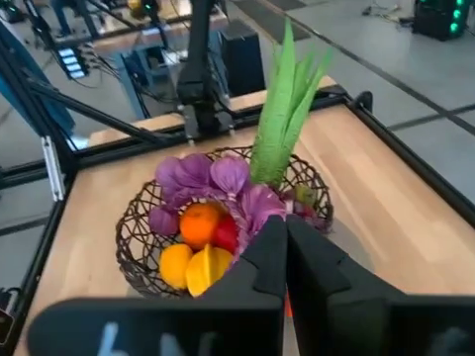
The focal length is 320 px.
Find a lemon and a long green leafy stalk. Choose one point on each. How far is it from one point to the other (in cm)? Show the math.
Lemon: at (177, 255), depth: about 47.9 cm
Long green leafy stalk: at (293, 83), depth: about 48.3 cm
Difference in the image plane: about 31.1 cm
Depth difference = 48.3 - 47.9 = 0.4 cm
Straight-line distance = sqrt(difference in the image plane^2 + depth difference^2) = sqrt(31.1^2 + 0.4^2) = 31.1 cm
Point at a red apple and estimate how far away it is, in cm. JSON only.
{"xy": [226, 235], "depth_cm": 48.7}
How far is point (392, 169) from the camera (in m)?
0.633
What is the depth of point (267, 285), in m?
0.061
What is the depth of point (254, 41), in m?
2.434
